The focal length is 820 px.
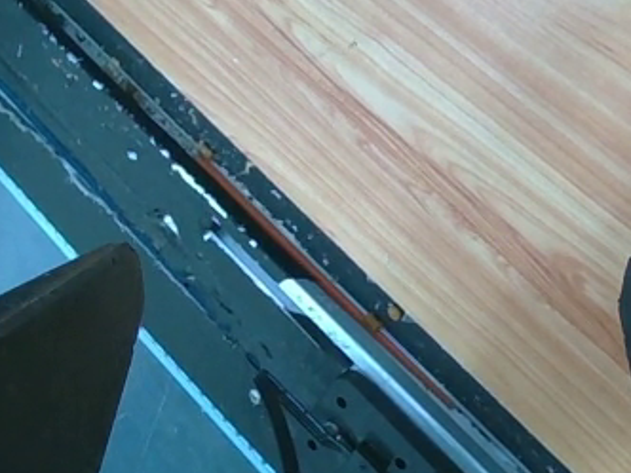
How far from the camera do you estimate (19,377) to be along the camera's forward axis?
11.1 centimetres

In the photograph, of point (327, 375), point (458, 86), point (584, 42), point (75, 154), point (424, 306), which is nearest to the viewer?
point (584, 42)

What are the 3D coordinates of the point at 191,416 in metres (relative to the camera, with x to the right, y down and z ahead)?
(-0.072, 0.107, 0.508)

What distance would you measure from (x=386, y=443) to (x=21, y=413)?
30.7 centimetres

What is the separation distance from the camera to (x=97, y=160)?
0.48 meters

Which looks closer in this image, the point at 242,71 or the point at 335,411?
the point at 242,71

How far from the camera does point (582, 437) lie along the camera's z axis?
32.8cm

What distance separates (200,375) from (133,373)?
6.9 centimetres

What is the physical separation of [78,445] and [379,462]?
0.30 m

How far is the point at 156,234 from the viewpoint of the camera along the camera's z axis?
471 millimetres

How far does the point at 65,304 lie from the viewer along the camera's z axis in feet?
0.41

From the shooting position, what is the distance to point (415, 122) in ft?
1.08

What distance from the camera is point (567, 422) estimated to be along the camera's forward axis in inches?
13.04

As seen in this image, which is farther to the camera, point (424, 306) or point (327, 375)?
point (327, 375)

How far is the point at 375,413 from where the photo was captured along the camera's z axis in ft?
1.30

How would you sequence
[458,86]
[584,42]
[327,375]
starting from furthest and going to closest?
[327,375] > [458,86] > [584,42]

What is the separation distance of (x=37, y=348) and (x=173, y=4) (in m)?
0.31

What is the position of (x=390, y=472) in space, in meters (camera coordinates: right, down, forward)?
(0.038, 0.114, 0.405)

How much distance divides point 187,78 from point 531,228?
0.19 meters

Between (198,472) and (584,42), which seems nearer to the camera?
(584,42)

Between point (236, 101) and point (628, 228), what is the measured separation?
0.639 ft

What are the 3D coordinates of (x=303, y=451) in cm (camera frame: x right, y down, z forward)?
(-0.5, 11.3, 44.5)

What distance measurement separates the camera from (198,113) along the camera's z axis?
1.383 feet
